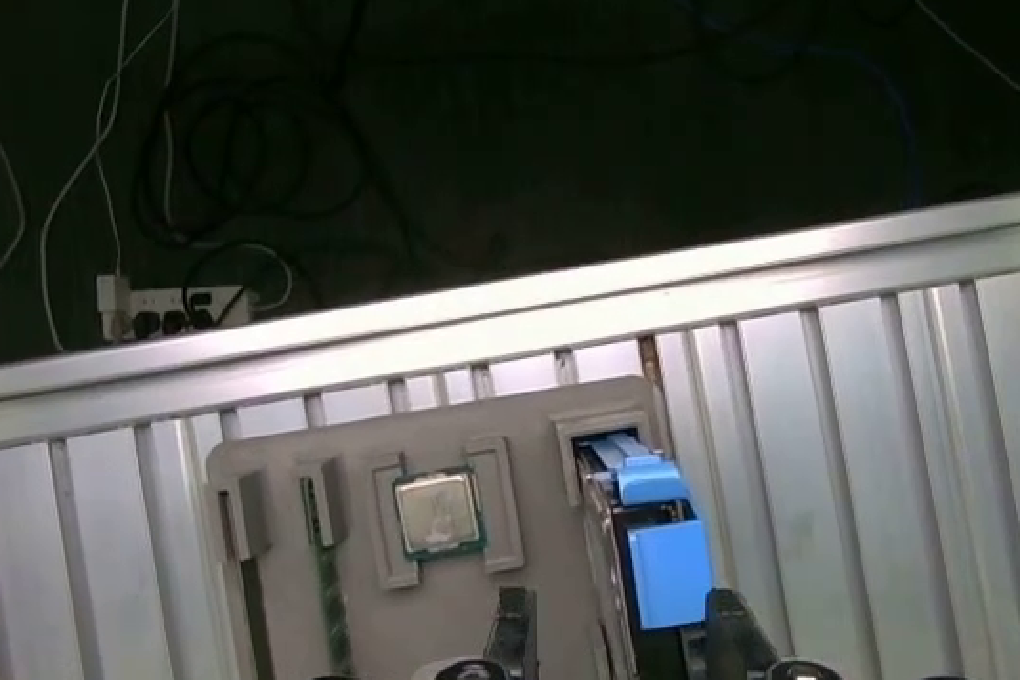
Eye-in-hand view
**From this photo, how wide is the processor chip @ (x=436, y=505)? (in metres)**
Around 0.034 metres across.

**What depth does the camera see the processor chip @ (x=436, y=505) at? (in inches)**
13.1 inches or so.

